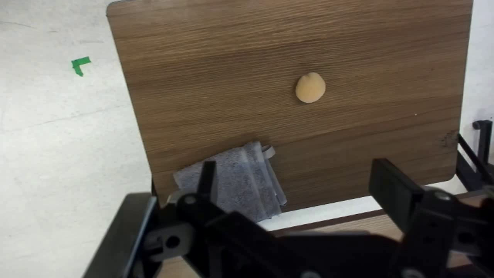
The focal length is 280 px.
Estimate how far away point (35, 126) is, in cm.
126.4
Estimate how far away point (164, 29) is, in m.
0.483
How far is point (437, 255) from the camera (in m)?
0.076
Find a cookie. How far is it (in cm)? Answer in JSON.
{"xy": [310, 87], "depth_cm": 51.9}
